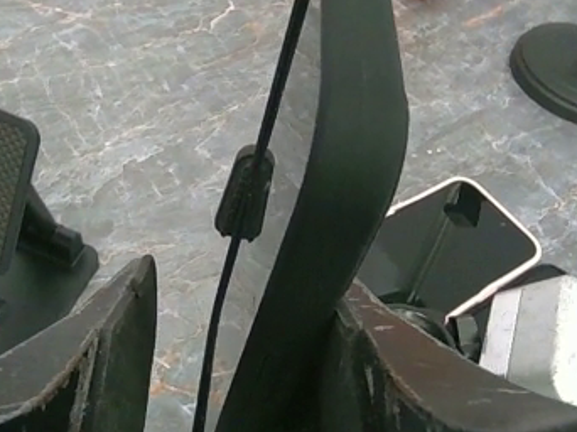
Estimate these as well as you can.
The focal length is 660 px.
Of pixel (363, 39) and pixel (549, 166), the one nearer the lens is pixel (363, 39).
Pixel (400, 367) lies at roughly 3in from the camera.
The range from the camera to pixel (365, 152) is 3in.
